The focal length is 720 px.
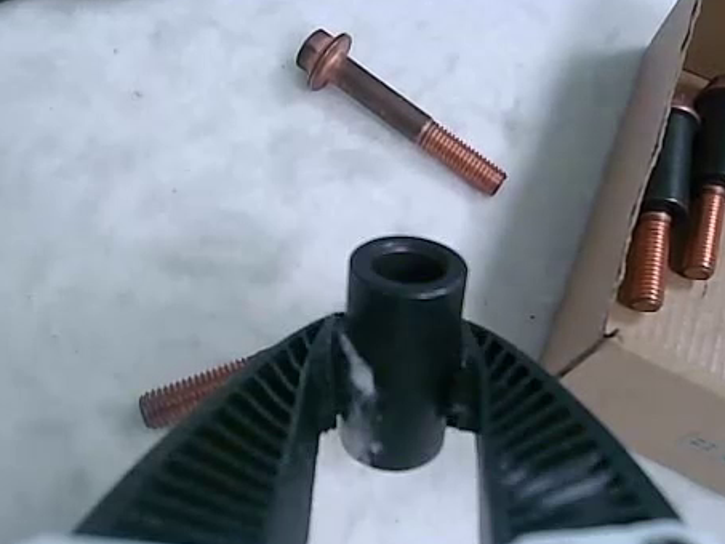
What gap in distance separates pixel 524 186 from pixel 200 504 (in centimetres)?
16.2

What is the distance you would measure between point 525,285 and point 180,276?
98mm

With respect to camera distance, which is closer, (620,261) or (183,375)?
(620,261)

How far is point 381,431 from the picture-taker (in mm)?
128

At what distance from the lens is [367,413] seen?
0.419 feet

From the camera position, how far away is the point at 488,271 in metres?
0.212

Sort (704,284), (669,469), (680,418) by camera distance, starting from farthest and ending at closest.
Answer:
1. (704,284)
2. (669,469)
3. (680,418)

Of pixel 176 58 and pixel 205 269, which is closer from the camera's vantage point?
pixel 205 269

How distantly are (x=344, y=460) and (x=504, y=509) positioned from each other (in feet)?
0.342

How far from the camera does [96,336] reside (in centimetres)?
19.3

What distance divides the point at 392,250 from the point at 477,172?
97mm

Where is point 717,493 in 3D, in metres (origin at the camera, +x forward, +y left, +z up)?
(0.189, -0.095, -0.059)

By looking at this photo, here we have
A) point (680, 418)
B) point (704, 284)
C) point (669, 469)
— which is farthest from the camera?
point (704, 284)

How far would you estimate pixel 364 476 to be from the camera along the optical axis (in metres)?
0.185

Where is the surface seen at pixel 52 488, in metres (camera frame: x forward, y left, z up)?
(0.177, 0.071, -0.049)

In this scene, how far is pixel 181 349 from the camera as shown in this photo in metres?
0.193

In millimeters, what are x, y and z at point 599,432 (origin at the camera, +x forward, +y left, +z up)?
(97, -32, -22)

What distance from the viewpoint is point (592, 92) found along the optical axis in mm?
245

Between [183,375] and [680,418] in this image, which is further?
[183,375]

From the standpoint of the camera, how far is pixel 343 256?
209mm

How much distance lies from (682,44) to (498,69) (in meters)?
0.065

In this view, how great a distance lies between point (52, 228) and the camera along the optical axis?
0.671ft
